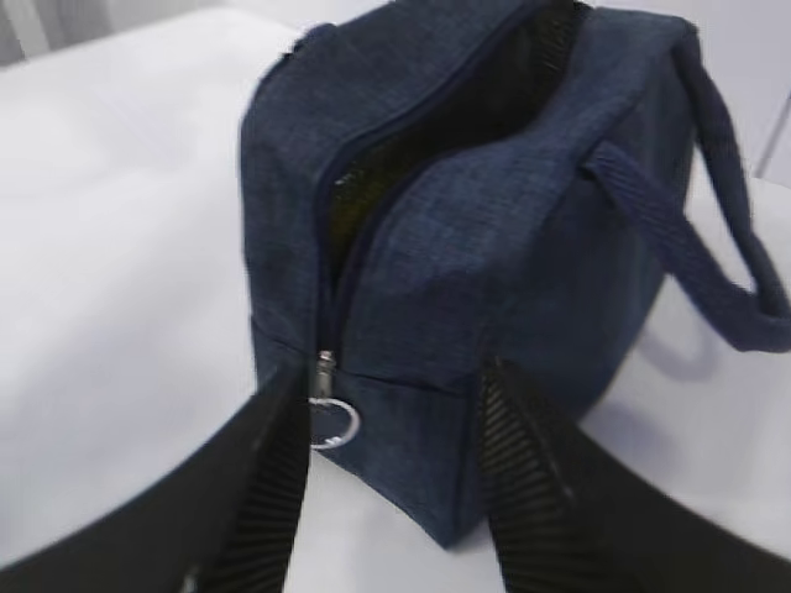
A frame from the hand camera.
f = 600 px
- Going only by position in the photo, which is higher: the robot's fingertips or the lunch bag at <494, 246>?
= the lunch bag at <494, 246>
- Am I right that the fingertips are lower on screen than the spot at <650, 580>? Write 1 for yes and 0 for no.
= 0
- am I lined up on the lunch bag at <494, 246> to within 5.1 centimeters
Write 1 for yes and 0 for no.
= 1
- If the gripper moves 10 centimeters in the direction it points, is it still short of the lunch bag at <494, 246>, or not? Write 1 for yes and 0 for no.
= 0
